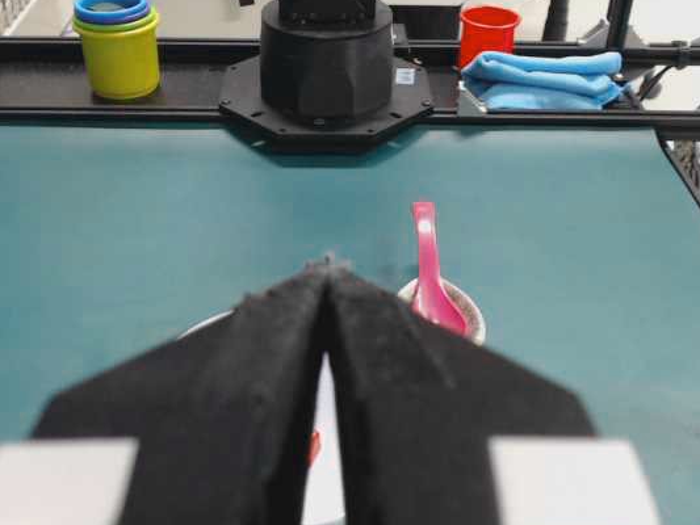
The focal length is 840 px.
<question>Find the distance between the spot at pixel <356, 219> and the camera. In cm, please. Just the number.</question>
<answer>59.4</answer>
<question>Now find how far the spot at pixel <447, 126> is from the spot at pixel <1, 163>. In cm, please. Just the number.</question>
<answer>36.4</answer>
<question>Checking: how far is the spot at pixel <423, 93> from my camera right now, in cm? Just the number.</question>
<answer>71.2</answer>
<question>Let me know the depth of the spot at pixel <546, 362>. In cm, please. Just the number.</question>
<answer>47.9</answer>
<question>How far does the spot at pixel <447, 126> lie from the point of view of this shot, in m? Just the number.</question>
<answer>0.711</answer>
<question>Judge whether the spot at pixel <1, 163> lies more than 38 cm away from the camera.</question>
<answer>Yes</answer>
